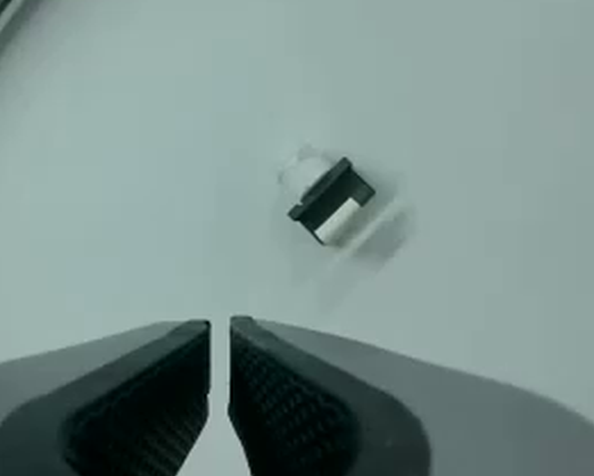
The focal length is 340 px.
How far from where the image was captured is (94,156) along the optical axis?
35.30 inches

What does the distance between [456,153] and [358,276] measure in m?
0.340

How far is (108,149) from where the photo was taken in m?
0.885

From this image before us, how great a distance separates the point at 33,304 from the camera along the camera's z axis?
95.9cm

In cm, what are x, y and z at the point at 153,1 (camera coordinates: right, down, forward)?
(-43.1, -73.7, 84.1)

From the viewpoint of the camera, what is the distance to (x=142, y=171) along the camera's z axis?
868mm

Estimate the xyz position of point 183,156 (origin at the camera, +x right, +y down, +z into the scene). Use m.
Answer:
(-0.294, -0.208, 0.844)

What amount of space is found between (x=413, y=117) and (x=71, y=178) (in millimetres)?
987

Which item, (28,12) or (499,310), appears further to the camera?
(28,12)

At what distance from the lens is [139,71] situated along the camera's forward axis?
85.8 cm

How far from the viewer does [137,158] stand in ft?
2.851

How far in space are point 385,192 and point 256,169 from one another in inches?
11.93

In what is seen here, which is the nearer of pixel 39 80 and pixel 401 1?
pixel 401 1

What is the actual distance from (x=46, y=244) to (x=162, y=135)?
55.1cm

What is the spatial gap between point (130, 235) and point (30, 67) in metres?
0.842

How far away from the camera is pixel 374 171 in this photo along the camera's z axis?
769mm

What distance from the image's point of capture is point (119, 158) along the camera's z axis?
880mm

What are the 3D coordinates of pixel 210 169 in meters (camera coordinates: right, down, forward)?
(-0.215, -0.168, 0.834)

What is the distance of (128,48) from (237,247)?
27.81 inches

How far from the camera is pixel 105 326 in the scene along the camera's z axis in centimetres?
90.4
